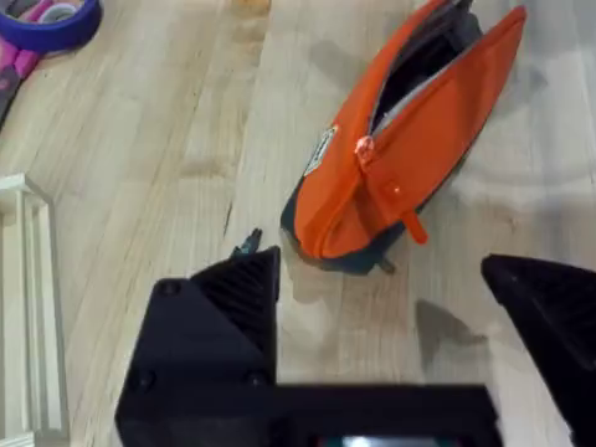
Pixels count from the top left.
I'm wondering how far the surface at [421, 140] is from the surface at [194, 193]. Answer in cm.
They're about 17.6 cm apart.
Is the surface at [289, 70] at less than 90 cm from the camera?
Yes.
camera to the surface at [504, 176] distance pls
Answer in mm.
Around 361 mm.
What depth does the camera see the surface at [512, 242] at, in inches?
I'd say 13.3 in.
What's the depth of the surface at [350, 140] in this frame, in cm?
Its depth is about 26.4 cm.
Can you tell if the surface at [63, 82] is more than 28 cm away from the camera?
Yes.
